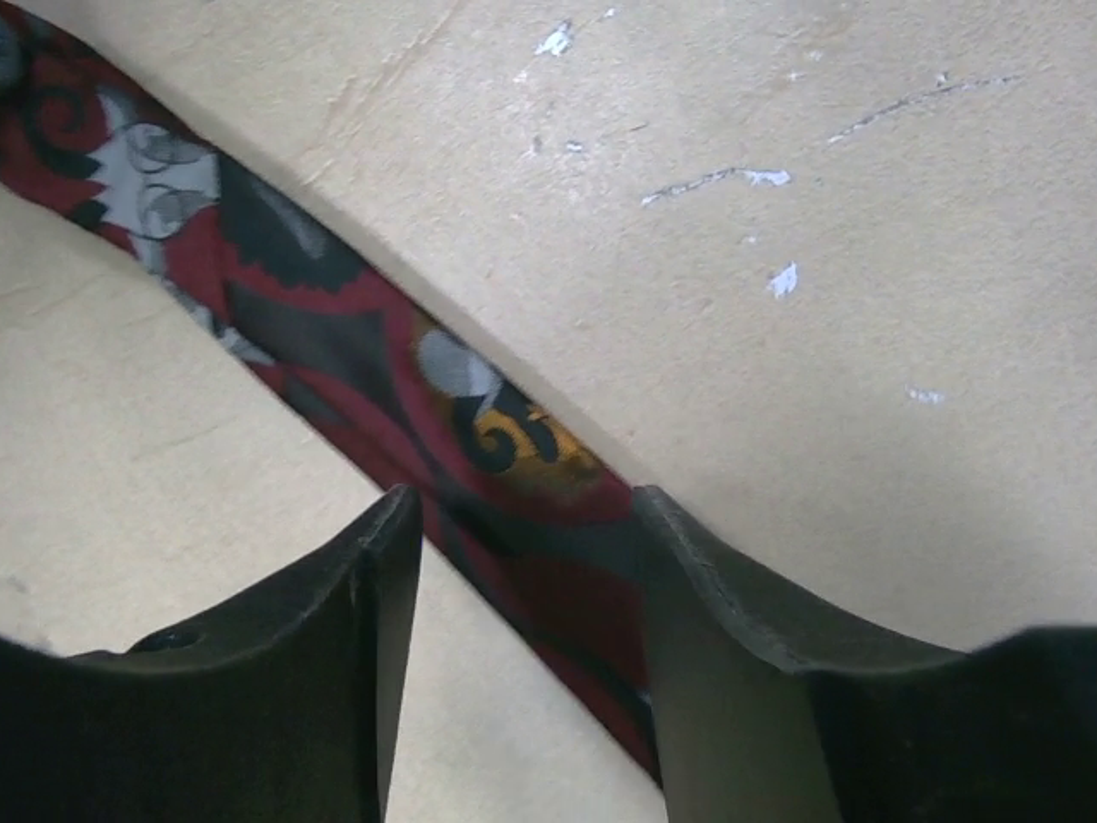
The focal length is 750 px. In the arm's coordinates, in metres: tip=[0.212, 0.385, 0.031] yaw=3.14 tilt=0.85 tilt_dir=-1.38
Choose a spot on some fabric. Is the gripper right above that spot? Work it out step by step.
Fabric: pixel (77, 141)
Going straight down, the gripper lands at: (540, 489)
Error right in the image ≈ -0.108 m
Error up in the image ≈ 0.080 m
Image right, in the arm's axes = (cos(yaw), sin(yaw)) = (cos(3.14), sin(3.14)) = (-1.000, 0.002)
Image up, in the arm's axes = (-sin(yaw), cos(yaw)) = (-0.002, -1.000)
Move = error right · image right + error up · image up = -0.108 · (-1.000, 0.002) + 0.080 · (-0.002, -1.000) = (0.108, -0.080) m
Goal = tip + move = (0.212, 0.385) + (0.108, -0.080) = (0.320, 0.305) m
Distance to move = √(0.108² + (-0.080)²) = 0.134 m
Lined up (within 0.02 m)? 0.134 ≥ 0.02, so no
